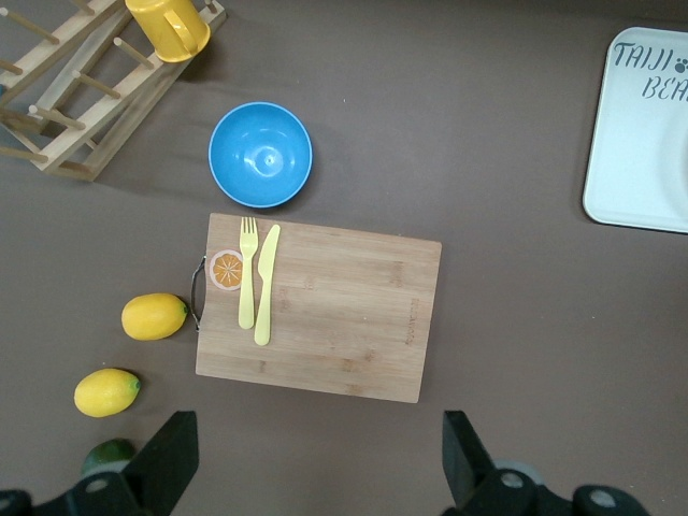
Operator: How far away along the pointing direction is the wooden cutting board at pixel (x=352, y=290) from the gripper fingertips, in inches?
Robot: ~16.7in
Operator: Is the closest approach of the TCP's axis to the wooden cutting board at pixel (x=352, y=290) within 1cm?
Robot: no
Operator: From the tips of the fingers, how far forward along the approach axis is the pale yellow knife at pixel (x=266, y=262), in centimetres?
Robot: ~42.4cm
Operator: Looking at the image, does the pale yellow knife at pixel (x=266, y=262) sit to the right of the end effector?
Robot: no
